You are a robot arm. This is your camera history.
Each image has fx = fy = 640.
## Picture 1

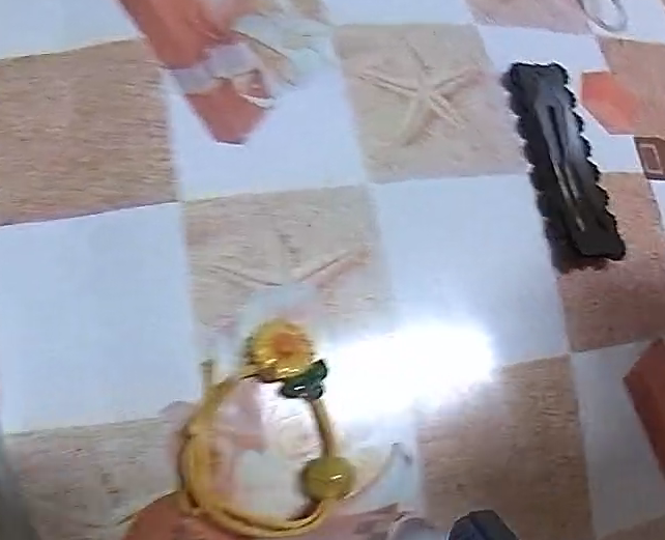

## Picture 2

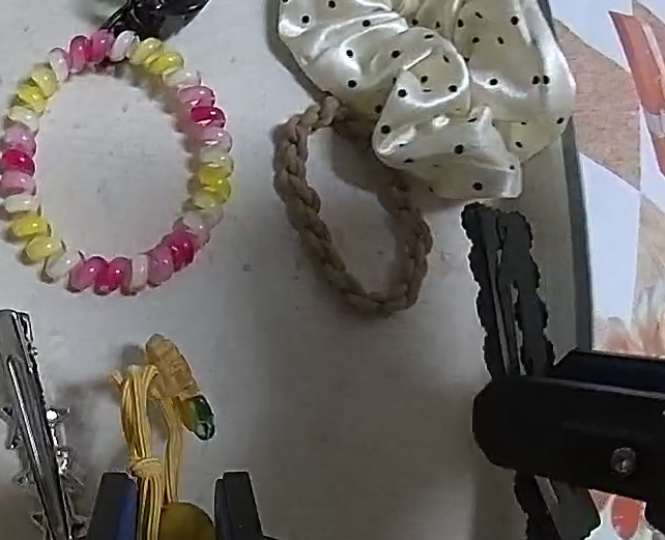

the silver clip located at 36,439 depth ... 140 millimetres.
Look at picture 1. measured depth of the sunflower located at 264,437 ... 186 millimetres.
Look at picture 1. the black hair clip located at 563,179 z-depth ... 228 millimetres.
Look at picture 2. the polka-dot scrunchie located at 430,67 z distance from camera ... 180 millimetres.
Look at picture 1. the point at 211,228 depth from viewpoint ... 200 millimetres.
